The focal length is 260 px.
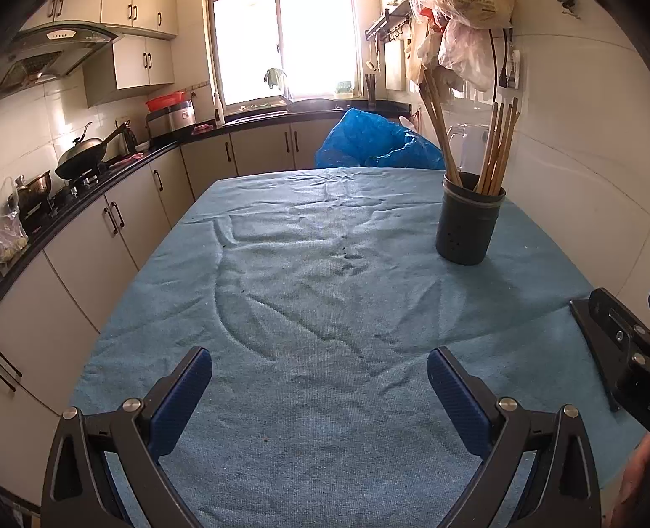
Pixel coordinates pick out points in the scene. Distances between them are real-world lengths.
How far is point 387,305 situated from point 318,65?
2.057 meters

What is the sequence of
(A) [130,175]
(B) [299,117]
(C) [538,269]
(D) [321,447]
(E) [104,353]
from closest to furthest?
1. (D) [321,447]
2. (E) [104,353]
3. (C) [538,269]
4. (A) [130,175]
5. (B) [299,117]

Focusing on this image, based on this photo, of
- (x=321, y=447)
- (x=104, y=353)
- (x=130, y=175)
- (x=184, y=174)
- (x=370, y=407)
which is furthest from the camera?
(x=184, y=174)

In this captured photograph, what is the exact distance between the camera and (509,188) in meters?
0.584

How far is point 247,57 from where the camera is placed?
1.497m

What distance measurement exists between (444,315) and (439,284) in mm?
47

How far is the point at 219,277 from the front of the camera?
0.300m

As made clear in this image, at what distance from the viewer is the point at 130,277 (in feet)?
3.039

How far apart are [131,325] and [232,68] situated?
217.3 centimetres

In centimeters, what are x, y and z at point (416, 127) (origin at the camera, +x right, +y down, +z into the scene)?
(50.0, -75.2, 121.4)

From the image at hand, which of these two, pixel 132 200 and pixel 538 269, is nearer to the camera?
pixel 538 269

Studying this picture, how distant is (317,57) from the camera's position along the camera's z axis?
1.526 m

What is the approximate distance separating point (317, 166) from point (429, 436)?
2.439 feet

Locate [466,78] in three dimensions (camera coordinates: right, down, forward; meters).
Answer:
(0.414, -0.547, 0.527)

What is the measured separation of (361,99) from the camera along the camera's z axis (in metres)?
1.666

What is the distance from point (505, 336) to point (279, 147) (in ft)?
4.897

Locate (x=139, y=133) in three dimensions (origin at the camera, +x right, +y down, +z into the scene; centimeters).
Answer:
(-139.6, -101.4, 140.7)

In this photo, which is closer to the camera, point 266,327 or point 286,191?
point 266,327

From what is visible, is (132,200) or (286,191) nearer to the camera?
(286,191)

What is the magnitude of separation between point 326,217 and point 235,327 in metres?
0.233

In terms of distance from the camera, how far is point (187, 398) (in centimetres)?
7.9

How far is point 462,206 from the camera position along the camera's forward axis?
0.257 m

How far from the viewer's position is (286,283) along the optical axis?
287mm
